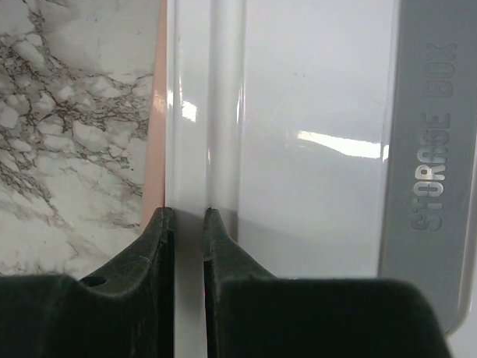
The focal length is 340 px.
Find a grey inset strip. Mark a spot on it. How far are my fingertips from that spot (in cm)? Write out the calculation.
Where the fingertips would meet: pixel (191, 215), depth ≈ 14.9 cm
Grey inset strip: pixel (443, 18), depth ≈ 12.8 cm
Ahead = object depth − fingertip depth = 12.8 − 14.9 = -2.1 cm
Right of the fingertips ≈ 9.7 cm
Down from the fingertips ≈ -7.8 cm
Total distance = √(ahead² + right² + down²) = √((-2.1)² + 9.7² + (-7.8)²) = 12.6 cm
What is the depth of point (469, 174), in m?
0.13
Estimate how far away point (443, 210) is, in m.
0.14
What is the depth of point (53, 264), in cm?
34.2
